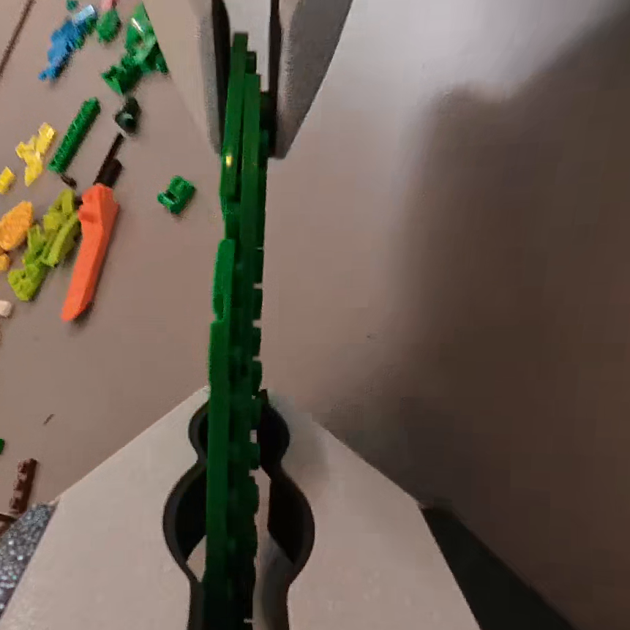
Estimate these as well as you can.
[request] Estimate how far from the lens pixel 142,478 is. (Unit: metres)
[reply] ~0.095 metres
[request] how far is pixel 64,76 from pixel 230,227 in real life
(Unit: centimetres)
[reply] ~40.0 centimetres
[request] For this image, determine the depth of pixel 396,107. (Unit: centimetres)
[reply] ~21.7 centimetres
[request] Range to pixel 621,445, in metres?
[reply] ~0.122 metres
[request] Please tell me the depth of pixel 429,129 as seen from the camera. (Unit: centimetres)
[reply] ~20.2 centimetres
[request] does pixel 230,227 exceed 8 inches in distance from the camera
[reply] nope
